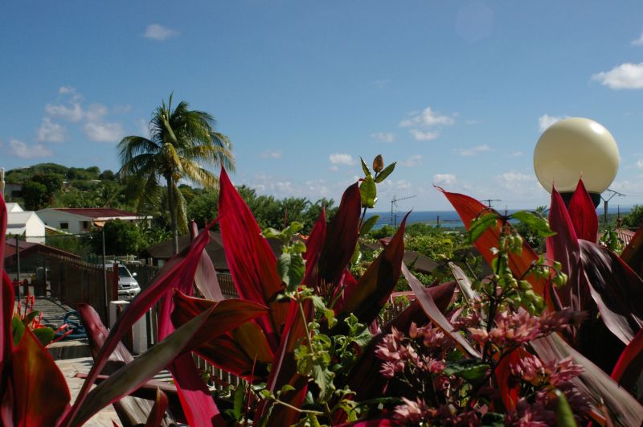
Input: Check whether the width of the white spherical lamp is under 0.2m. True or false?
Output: false
